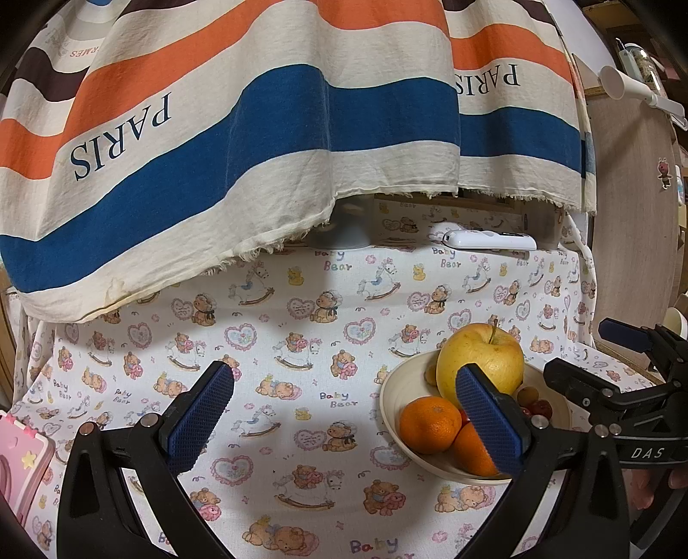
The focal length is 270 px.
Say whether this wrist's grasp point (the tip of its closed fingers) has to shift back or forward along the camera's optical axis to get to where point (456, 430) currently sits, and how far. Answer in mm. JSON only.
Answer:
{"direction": "forward", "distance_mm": 34}

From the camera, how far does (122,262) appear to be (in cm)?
16.9

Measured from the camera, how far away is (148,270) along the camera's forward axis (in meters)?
0.17

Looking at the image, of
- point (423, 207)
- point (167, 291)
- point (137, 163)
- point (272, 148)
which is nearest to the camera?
point (272, 148)

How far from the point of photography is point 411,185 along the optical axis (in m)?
0.21

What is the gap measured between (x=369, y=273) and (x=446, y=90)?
0.667ft

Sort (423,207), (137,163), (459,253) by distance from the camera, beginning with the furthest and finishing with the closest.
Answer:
(423,207) > (459,253) > (137,163)

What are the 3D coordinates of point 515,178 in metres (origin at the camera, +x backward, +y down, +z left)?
(-0.247, -0.130, -0.207)

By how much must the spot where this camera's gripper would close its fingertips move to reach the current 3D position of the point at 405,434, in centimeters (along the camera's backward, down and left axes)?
(-4.2, 7.6, -4.8)

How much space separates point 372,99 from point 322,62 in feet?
0.21

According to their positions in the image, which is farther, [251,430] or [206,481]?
[251,430]

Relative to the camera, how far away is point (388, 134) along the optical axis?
0.21m

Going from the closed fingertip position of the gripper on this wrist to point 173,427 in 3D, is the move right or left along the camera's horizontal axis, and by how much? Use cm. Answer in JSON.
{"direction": "left", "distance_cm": 4.7}

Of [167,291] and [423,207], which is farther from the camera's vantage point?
[423,207]

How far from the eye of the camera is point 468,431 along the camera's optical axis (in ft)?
0.51

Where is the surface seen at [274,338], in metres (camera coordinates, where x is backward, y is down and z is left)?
(-0.276, 0.056, 0.074)

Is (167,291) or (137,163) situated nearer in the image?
(137,163)

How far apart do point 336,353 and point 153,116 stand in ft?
1.02

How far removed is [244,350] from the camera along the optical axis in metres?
0.27

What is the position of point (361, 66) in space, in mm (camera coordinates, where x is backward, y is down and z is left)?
(-184, -209, -18)

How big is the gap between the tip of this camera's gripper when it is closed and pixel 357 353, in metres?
0.17

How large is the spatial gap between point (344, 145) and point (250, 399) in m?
0.27

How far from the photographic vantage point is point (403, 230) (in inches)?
14.51

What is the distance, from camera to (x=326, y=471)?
0.558 ft

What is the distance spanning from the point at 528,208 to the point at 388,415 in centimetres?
39.3

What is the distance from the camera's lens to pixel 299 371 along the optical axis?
11.08 inches

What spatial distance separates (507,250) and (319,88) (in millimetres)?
296
